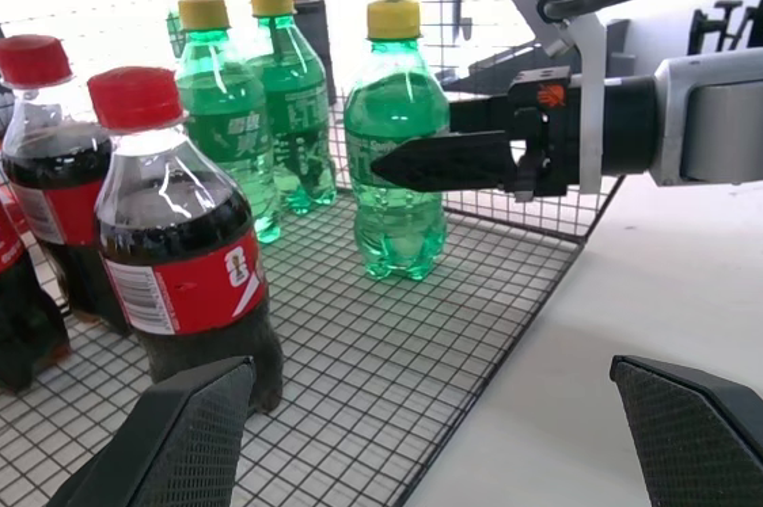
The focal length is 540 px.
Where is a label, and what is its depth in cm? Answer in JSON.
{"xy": [201, 293], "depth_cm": 21.2}
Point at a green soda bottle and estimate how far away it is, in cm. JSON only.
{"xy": [398, 103], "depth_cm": 28.1}
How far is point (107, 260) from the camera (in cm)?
20.6
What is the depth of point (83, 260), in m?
0.29
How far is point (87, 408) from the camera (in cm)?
27.9
